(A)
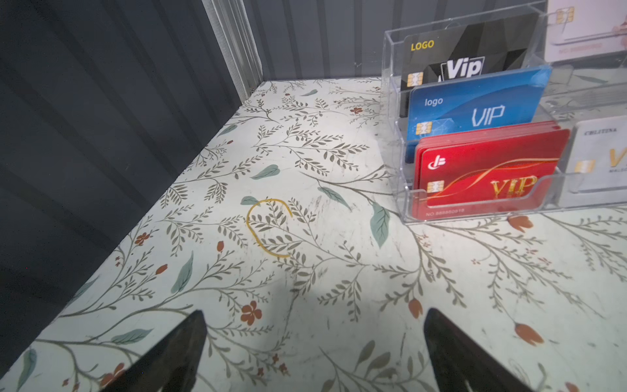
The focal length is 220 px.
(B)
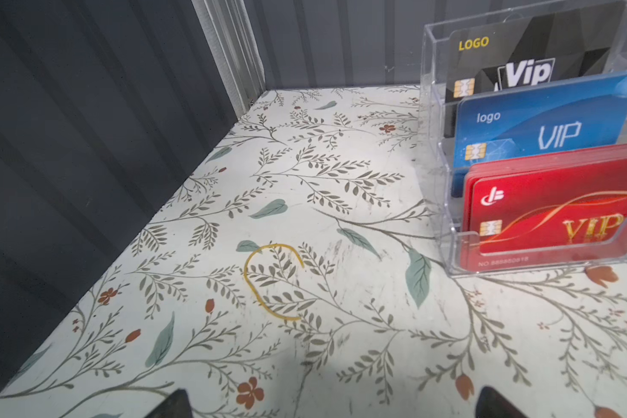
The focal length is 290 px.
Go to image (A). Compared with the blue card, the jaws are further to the left in the image.
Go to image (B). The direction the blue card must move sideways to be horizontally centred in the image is left.
